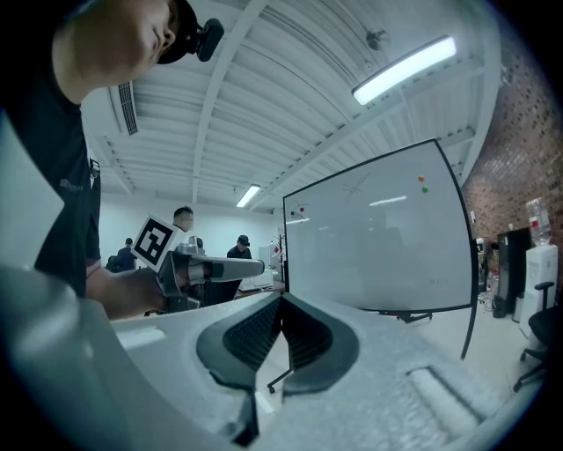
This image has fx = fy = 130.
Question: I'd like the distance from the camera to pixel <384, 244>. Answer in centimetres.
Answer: roughly 60.3 cm

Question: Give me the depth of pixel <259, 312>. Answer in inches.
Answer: roughly 3.1 in

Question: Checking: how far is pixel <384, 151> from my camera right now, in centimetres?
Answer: roughly 195.4 cm

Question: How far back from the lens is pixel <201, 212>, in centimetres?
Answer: roughly 352.6 cm

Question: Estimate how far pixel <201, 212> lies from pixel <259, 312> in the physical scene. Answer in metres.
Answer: roughly 4.204 m

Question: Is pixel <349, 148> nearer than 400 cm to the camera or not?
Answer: yes

